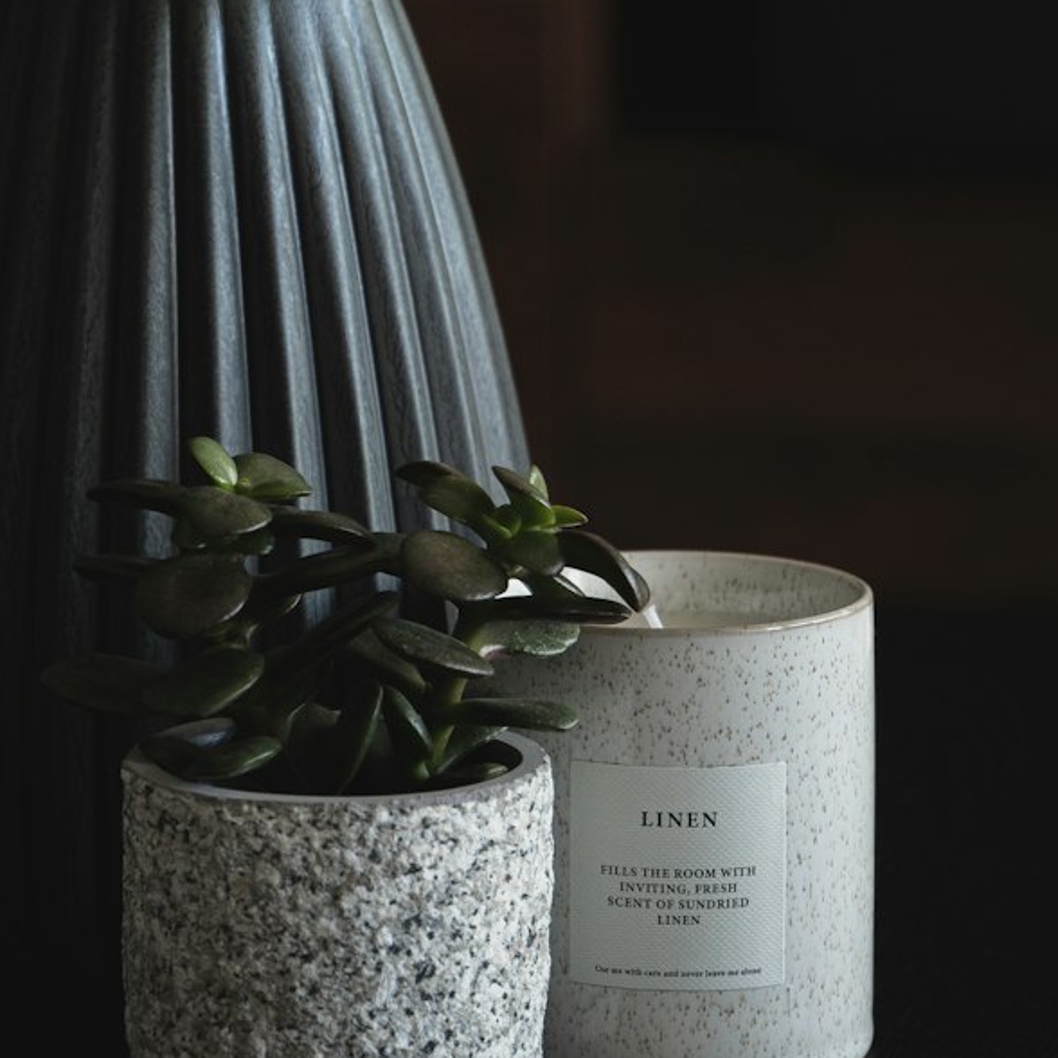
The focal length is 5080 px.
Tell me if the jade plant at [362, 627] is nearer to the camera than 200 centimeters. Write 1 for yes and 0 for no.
1
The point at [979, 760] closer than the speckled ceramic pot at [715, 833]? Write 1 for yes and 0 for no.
0
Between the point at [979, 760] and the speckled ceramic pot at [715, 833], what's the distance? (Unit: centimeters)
25.3 centimeters
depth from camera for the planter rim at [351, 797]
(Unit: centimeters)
87.0 centimeters
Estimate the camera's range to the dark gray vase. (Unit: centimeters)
94.4 centimeters
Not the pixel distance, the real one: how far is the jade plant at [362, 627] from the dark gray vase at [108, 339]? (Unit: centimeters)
8.7 centimeters
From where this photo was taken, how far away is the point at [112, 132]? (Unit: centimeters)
94.7 centimeters
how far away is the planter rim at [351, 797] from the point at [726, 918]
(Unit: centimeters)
8.3 centimeters
